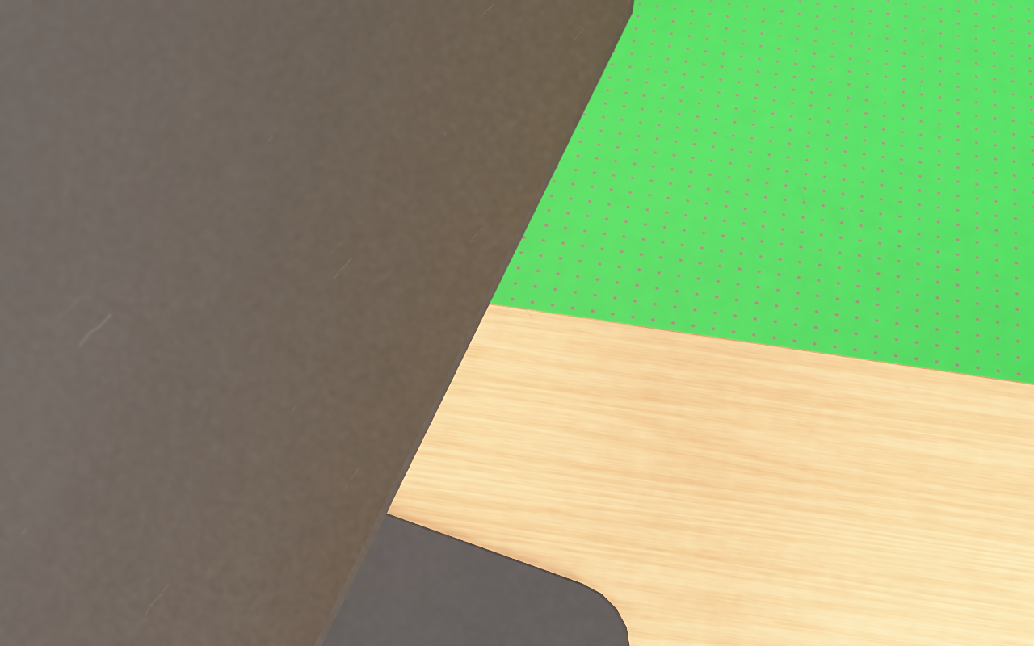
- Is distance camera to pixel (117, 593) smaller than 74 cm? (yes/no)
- Yes
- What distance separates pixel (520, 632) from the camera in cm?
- 63.8 cm
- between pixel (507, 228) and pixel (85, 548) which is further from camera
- Pixel (507, 228)
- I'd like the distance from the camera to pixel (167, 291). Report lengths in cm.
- 32.9 cm
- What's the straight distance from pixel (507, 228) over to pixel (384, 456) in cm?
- 10.3 cm
